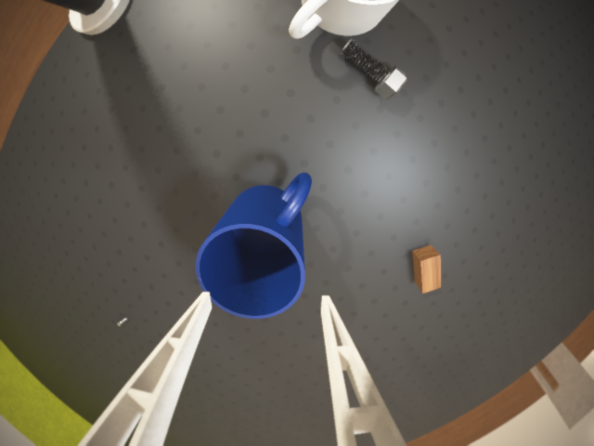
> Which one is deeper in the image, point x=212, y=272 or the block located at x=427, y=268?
block located at x=427, y=268
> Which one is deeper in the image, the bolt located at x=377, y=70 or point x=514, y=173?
point x=514, y=173
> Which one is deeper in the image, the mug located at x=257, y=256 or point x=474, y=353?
point x=474, y=353
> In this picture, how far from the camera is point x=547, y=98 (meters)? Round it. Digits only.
0.24
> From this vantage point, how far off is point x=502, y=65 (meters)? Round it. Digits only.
0.23
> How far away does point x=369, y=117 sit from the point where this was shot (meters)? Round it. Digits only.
0.26
